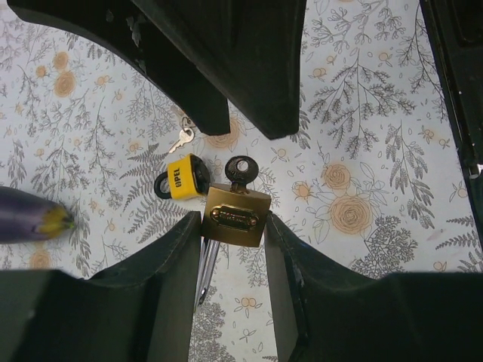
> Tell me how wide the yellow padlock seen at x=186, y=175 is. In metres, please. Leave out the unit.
0.045
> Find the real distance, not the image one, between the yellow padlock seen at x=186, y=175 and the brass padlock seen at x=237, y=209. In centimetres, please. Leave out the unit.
19.9
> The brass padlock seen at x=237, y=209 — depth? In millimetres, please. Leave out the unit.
138
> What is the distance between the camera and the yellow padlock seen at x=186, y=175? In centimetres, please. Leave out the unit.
32.8
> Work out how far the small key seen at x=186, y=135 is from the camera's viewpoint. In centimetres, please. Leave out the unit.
36.6
